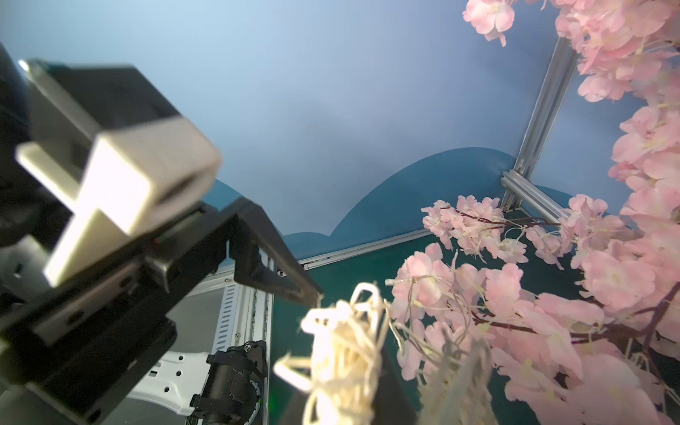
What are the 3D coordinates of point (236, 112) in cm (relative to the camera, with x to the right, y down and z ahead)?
(-20.2, -15.9, 46.5)

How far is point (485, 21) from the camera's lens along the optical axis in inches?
9.62

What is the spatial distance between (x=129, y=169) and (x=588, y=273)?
32.8cm

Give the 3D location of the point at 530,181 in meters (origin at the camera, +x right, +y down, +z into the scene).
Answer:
(0.530, -0.047, 0.664)

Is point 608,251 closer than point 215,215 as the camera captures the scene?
No

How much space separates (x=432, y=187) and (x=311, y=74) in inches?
16.63

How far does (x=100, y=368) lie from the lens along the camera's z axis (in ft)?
0.35

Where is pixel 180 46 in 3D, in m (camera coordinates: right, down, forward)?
(-0.265, -0.235, 0.392)

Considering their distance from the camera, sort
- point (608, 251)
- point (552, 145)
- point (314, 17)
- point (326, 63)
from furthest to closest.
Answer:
point (552, 145)
point (326, 63)
point (314, 17)
point (608, 251)

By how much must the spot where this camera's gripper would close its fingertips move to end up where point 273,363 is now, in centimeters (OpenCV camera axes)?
(-14.0, 26.6, 40.0)

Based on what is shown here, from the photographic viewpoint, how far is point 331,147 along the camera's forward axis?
0.54m

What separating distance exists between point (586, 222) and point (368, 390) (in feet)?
1.06

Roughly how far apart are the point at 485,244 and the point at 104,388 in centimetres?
42.7

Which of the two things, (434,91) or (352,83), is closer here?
(352,83)

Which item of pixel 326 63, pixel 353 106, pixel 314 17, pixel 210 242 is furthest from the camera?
pixel 353 106

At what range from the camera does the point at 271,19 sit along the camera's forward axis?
39.5 centimetres

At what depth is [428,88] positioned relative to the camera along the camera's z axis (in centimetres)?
50.5

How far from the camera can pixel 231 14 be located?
0.38 m

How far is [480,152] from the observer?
0.63 metres

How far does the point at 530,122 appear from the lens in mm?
597

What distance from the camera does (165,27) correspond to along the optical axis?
0.38m

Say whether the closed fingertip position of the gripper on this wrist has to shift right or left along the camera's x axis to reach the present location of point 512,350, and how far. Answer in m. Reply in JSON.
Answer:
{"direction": "right", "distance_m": 0.126}

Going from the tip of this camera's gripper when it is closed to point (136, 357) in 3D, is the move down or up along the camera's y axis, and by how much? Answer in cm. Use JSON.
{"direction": "down", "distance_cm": 2.1}

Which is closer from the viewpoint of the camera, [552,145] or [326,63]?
[326,63]

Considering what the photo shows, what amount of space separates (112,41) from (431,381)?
573 millimetres

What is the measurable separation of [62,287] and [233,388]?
0.08 m

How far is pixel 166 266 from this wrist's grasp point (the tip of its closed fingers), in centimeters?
8.5
